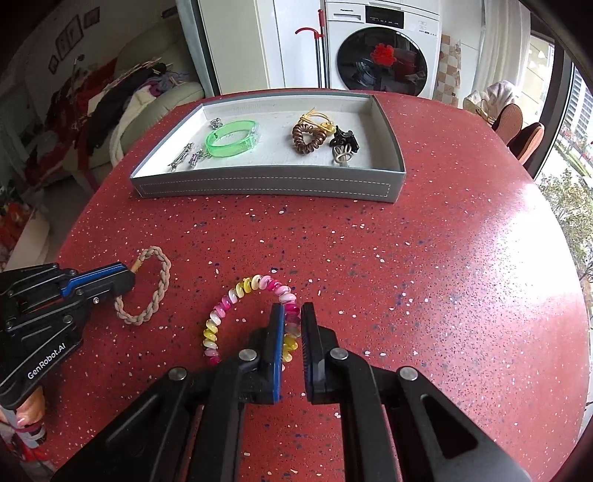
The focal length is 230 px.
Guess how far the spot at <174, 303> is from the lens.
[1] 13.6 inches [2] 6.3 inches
2
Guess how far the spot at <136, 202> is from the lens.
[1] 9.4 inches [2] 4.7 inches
1
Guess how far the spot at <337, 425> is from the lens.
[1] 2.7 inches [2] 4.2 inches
2
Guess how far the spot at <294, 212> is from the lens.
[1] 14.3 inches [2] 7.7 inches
2
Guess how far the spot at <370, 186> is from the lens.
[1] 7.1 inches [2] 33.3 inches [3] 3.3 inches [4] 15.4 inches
1
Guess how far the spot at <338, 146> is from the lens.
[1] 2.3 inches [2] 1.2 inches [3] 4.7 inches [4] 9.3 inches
4
